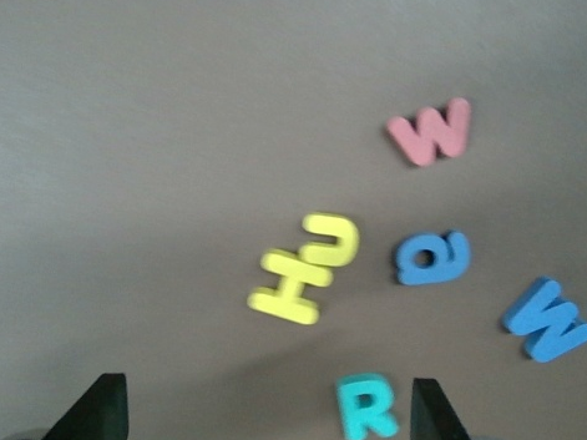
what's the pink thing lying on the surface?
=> it's a pink letter that looks like a w.
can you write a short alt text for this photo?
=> colorful toy letters scattered on a plain gray surface, with two dark gripper tips at the bottom edge.
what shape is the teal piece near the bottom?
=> it's shaped like a capital r.
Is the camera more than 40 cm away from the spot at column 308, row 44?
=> no
